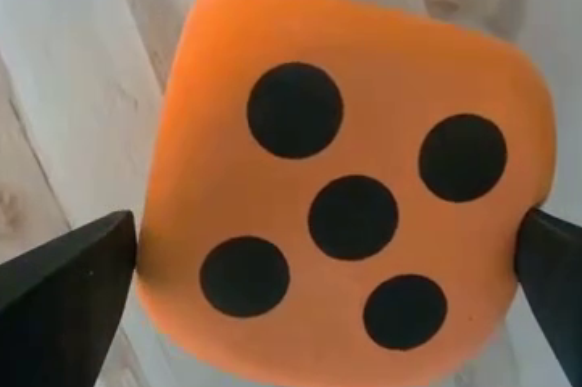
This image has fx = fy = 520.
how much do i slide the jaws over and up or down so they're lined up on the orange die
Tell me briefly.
Approximately 0.3 cm right and 1.8 cm up.

